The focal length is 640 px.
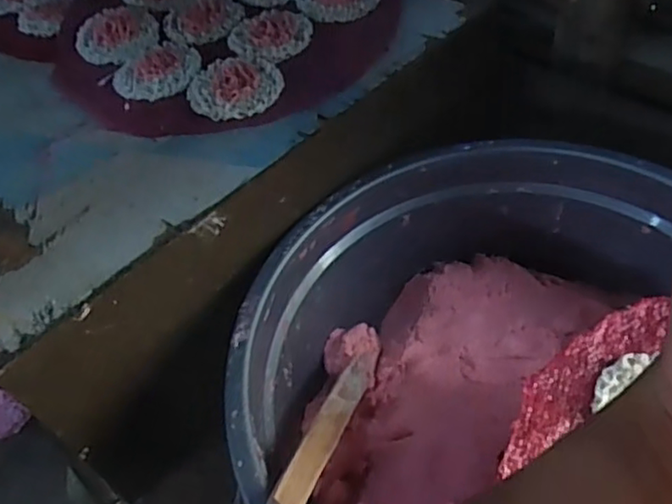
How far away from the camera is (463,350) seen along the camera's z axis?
0.560 meters

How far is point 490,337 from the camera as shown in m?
0.563

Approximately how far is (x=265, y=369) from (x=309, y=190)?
14.7 centimetres

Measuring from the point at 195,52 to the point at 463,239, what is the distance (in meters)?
0.307

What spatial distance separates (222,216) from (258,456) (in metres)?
0.168

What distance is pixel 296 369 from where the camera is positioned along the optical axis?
53.2 cm

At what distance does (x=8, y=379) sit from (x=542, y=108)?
546 millimetres

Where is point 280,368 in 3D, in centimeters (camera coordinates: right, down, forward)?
(-4.4, 9.1, 50.1)

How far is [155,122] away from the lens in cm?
52.8

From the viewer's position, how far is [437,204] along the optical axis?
0.587 m

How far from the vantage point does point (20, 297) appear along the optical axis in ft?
1.372

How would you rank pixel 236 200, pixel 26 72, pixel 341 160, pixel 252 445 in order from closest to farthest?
pixel 252 445, pixel 236 200, pixel 341 160, pixel 26 72

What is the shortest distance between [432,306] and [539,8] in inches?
14.53

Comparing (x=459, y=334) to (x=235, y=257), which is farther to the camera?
(x=459, y=334)

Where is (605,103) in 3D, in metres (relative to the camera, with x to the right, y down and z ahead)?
(0.276, -0.152, 0.645)

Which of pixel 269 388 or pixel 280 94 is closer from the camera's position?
pixel 269 388

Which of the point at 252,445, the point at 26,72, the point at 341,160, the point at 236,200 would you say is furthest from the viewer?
the point at 26,72

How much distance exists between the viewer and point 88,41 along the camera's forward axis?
0.603m

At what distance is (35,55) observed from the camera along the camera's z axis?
0.614m

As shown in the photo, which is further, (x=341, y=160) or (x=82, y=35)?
(x=82, y=35)

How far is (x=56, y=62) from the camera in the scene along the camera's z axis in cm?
60.4

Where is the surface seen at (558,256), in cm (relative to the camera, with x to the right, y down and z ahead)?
(21.5, 0.4, 61.1)

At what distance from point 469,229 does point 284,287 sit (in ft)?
0.679
